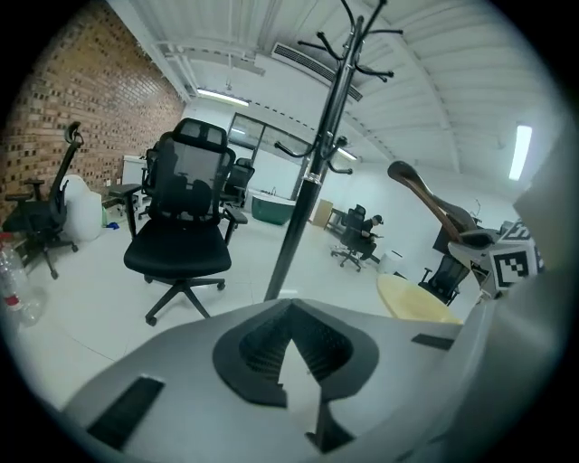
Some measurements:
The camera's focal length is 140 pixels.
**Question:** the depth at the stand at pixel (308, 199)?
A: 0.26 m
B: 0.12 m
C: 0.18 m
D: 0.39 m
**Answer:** D

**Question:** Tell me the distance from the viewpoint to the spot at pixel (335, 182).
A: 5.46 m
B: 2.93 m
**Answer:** A

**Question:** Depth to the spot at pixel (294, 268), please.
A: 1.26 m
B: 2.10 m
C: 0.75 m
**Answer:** B

